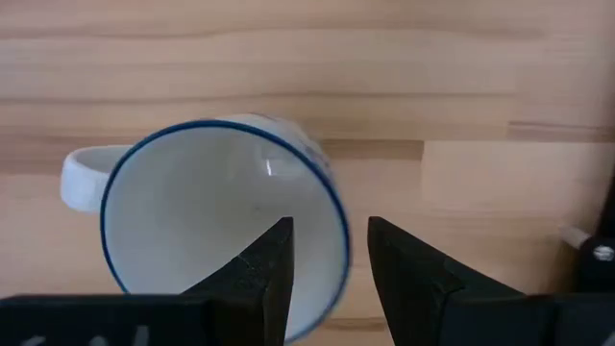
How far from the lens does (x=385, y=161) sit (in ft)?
0.674

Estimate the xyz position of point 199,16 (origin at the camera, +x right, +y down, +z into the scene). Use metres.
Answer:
(-0.065, -0.097, 0.190)

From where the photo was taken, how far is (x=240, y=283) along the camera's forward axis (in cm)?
6.2

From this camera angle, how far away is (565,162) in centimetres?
19.7

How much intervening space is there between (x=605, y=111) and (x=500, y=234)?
0.097 meters

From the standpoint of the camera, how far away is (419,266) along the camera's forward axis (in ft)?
0.229

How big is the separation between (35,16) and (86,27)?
0.033 metres

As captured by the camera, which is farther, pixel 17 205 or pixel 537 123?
pixel 17 205

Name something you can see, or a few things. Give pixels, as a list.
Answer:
- blue-flowered mug [220, 220]

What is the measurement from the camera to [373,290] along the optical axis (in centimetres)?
23.0

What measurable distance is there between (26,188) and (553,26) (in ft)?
1.200

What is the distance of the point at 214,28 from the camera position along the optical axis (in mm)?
192

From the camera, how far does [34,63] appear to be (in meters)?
0.205

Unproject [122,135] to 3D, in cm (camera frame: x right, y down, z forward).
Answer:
(-12.5, -2.7, 21.3)

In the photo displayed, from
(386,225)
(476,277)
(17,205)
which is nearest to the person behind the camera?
(476,277)

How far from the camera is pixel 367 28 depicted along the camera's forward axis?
18.6cm

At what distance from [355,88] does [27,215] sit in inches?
10.20

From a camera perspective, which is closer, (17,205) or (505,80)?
(505,80)
